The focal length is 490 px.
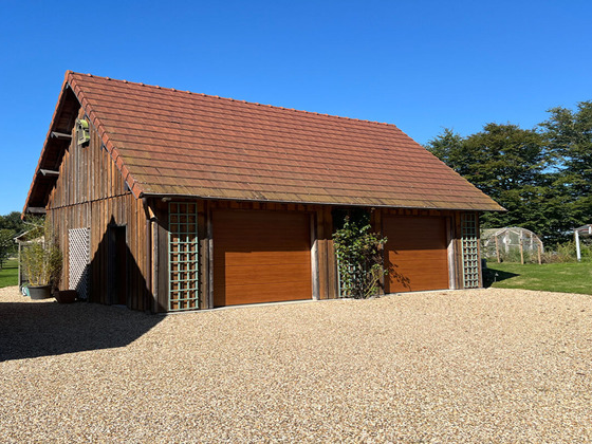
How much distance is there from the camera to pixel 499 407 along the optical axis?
4.46 m

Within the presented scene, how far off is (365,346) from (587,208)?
117 feet

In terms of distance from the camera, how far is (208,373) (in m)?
5.71

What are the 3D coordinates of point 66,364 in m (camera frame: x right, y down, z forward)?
(-2.87, 1.77, 6.13)

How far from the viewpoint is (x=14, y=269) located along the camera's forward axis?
30393mm

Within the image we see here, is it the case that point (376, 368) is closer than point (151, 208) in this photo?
Yes

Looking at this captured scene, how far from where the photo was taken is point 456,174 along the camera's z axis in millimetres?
16618

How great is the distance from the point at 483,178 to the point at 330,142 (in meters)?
29.2

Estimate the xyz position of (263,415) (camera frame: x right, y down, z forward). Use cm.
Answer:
(-28, 168, 427)

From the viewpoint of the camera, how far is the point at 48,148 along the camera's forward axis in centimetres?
1460

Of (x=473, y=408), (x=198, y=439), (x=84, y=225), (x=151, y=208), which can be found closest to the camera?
(x=198, y=439)

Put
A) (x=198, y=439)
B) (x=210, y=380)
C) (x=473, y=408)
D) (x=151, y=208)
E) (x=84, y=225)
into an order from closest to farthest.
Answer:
(x=198, y=439), (x=473, y=408), (x=210, y=380), (x=151, y=208), (x=84, y=225)

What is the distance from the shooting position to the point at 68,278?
1446cm

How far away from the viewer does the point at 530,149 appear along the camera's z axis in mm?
39489

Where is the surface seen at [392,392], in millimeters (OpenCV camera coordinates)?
(963, 1701, 4907)

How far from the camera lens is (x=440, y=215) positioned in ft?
47.9

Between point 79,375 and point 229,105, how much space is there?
34.0ft

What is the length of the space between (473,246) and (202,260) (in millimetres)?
8730

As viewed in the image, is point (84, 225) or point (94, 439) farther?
point (84, 225)

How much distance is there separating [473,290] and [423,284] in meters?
1.64

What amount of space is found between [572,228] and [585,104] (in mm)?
10504

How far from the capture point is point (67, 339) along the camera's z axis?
773 centimetres
